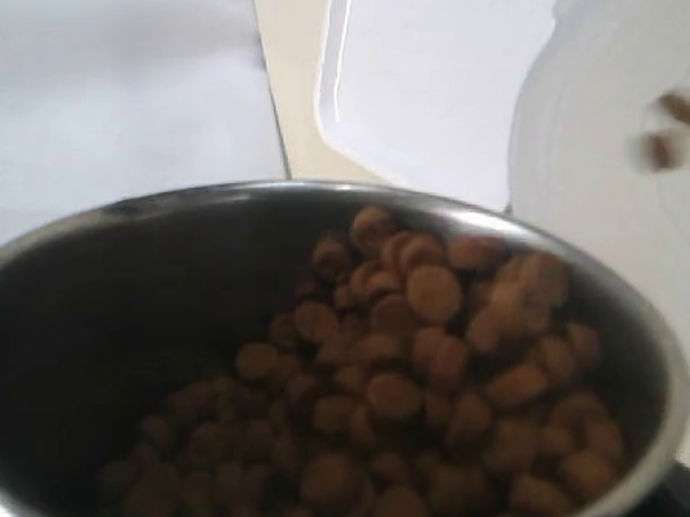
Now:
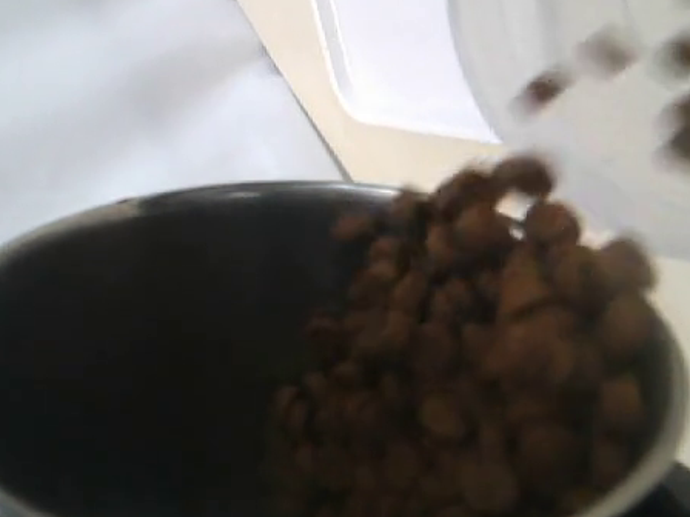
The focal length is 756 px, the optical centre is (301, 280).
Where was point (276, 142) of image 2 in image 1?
[238, 131]
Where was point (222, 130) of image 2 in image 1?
[191, 99]
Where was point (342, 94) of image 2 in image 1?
[320, 114]
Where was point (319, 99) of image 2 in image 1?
[294, 109]
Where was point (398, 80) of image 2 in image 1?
[378, 124]
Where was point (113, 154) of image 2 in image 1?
[75, 78]
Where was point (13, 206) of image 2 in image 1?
out of view
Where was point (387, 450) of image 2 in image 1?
moved
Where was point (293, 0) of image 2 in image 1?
[306, 8]
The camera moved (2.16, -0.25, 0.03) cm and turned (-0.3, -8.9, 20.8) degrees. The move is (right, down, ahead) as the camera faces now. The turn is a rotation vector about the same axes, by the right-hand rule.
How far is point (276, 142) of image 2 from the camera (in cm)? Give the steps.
In image 1: (238, 131)
Lens distortion: small
Without the rotation = (238, 131) rotated by (0.3, 8.9, -20.8) degrees = (304, 139)
Disparity in x = 304 - 276 = 28 px
Pixels from centre = 304 - 301 = 3 px
Depth = (focal length * move right - pixels from centre * move ahead) / disparity = (756 * 2.16 - 3 * 0.03) / 28 = (1632.96 - 0.09) / 28 = 1632.87 / 28 = 58.3 cm
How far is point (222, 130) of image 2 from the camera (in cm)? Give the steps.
In image 1: (191, 99)
Lens distortion: small
Without the rotation = (191, 99) rotated by (0.3, 8.9, -20.8) degrees = (250, 127)
Disparity in x = 250 - 222 = 28 px
Pixels from centre = 250 - 301 = -51 px
Depth = (focal length * move right - pixels from centre * move ahead) / disparity = (756 * 2.16 - (-51) * 0.03) / 28 = (1632.96 - (-1.53)) / 28 = 1634.49 / 28 = 58.4 cm
